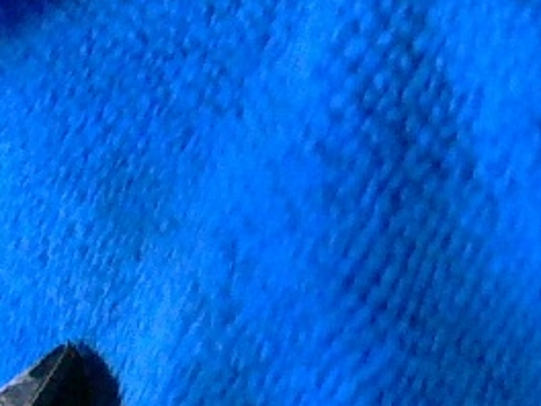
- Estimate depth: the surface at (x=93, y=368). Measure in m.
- From where the picture was taken, the surface at (x=93, y=368) is about 0.10 m away.
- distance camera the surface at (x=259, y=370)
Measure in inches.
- From the viewpoint of this photo, the surface at (x=259, y=370) is 3 in away.
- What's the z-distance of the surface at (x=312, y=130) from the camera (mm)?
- From the lens, the surface at (x=312, y=130) is about 67 mm away.
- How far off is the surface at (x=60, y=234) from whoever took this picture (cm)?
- Along the camera's viewing axis, the surface at (x=60, y=234) is 10 cm out.
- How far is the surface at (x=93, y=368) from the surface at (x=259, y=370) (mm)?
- The distance separating the surface at (x=93, y=368) and the surface at (x=259, y=370) is roughly 32 mm.
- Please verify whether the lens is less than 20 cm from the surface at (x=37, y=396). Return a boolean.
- true
